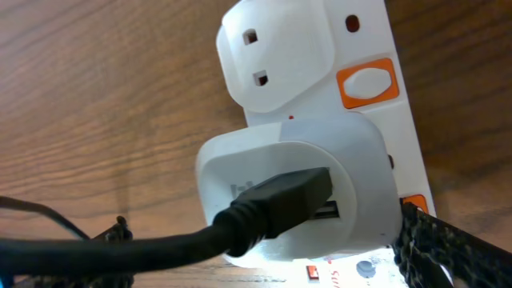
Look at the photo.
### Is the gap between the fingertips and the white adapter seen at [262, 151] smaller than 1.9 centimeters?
No.

